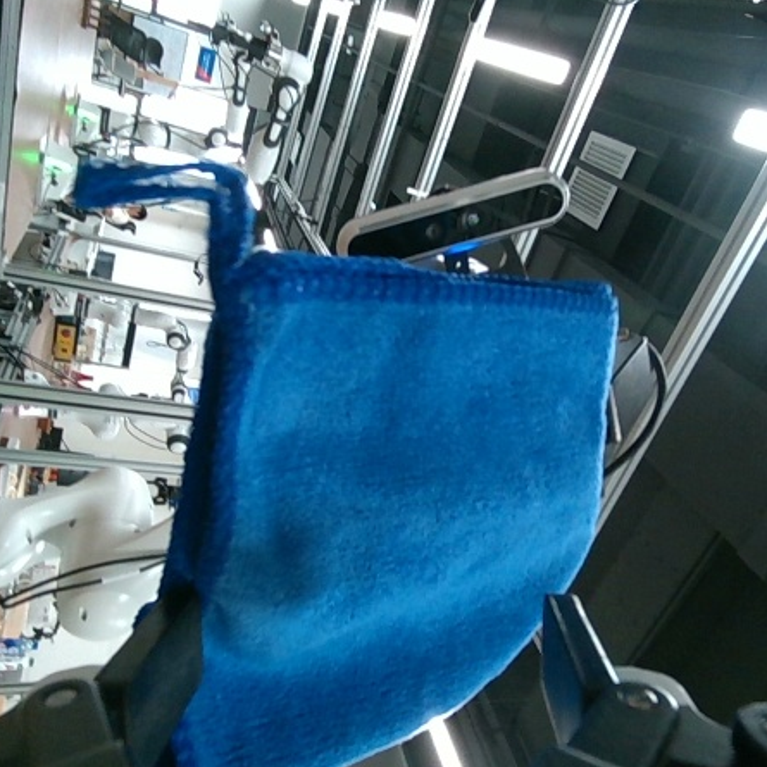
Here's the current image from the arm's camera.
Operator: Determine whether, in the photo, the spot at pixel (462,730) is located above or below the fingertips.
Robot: below
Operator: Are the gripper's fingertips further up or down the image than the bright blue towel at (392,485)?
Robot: down
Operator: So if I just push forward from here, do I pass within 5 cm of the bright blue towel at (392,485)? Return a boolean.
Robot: true
